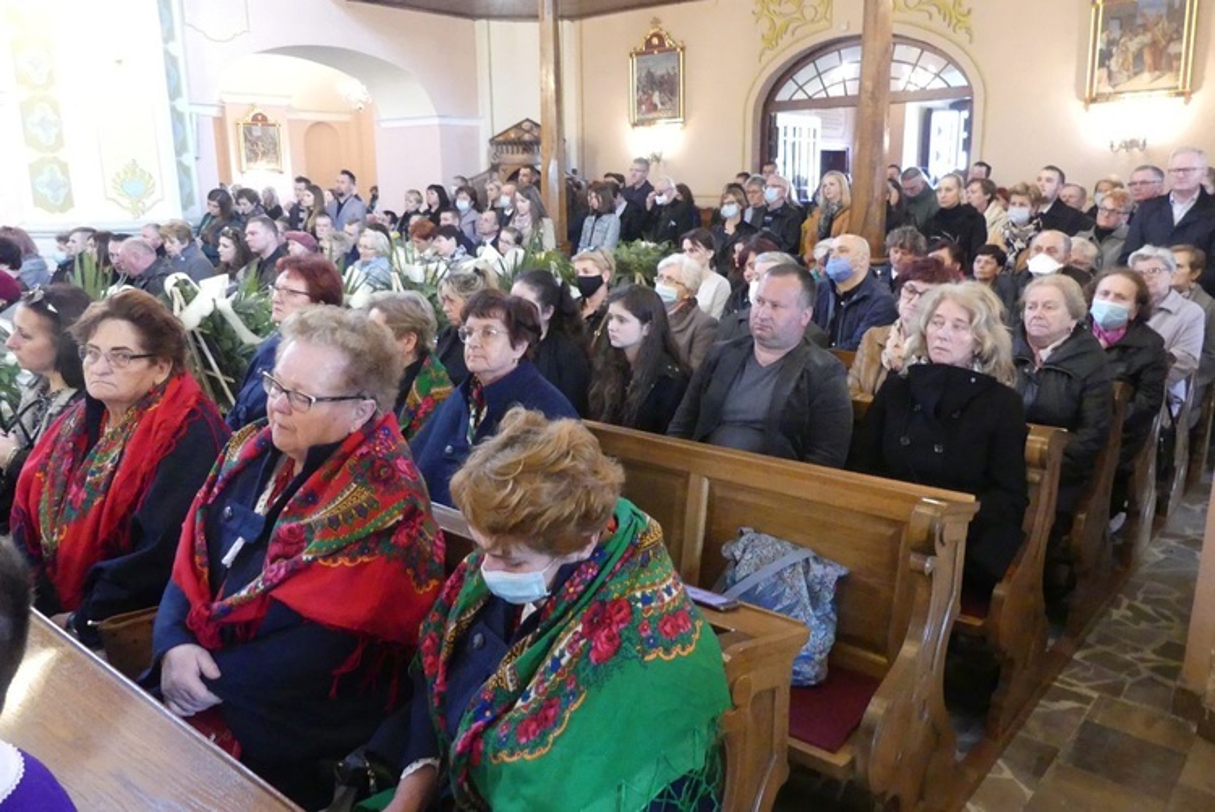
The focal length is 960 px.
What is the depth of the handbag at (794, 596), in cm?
213.1
